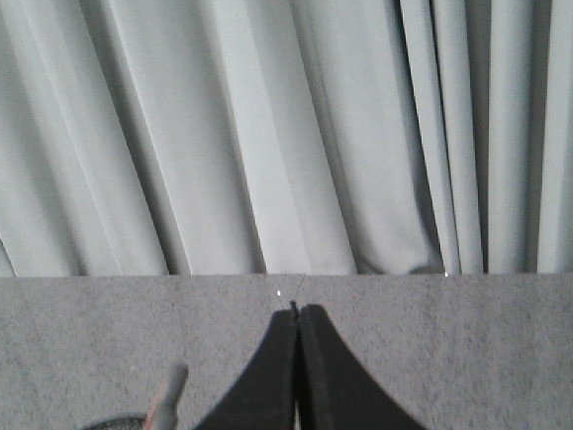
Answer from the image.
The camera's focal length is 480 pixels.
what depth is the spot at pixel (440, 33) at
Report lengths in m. 0.523 m
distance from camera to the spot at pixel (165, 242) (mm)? 737 mm
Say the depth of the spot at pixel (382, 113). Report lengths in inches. 23.0 in
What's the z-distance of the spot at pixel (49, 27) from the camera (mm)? 596 mm
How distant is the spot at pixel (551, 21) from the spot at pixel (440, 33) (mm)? 110 mm
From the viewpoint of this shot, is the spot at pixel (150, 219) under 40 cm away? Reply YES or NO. NO
